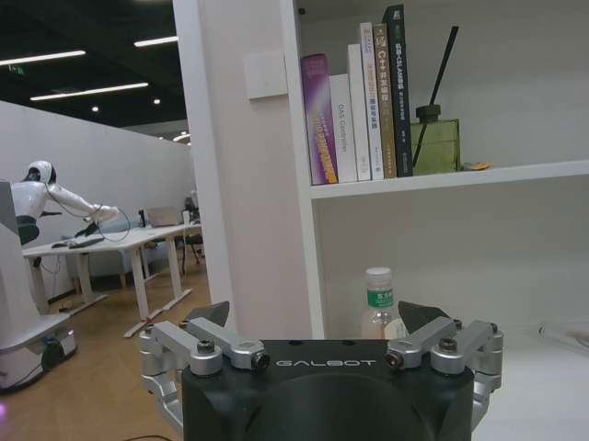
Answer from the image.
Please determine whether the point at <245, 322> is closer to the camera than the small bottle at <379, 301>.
no

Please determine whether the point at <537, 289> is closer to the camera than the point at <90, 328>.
yes

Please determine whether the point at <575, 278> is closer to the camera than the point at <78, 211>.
yes

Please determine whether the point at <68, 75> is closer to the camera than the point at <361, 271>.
no

